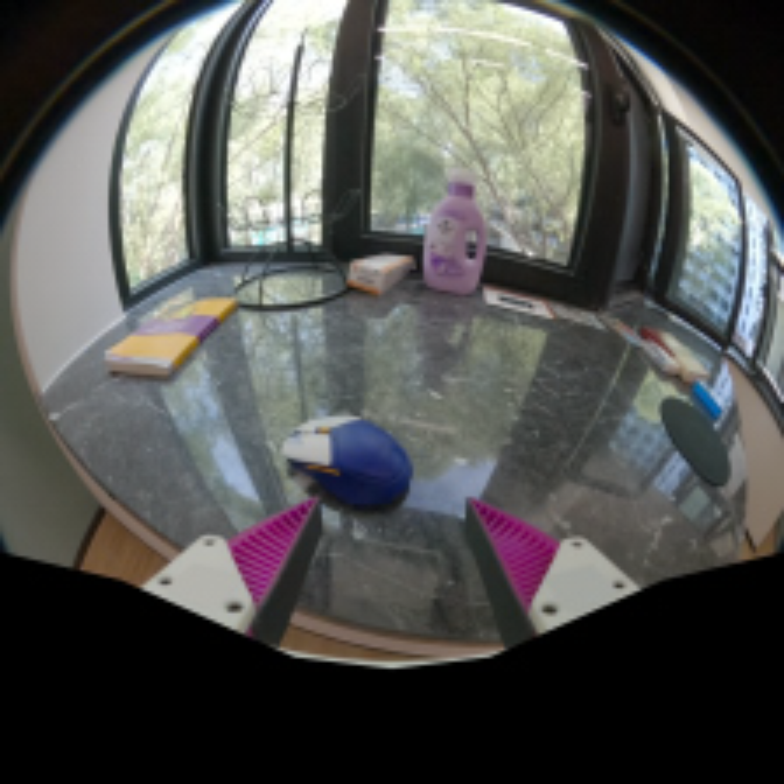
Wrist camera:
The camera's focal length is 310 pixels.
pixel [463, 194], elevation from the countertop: 217 mm
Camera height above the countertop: 210 mm
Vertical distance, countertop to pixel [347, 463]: 33 mm
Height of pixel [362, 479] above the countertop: 26 mm
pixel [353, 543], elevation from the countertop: 0 mm
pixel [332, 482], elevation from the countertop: 18 mm
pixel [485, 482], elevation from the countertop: 0 mm
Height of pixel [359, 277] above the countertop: 33 mm
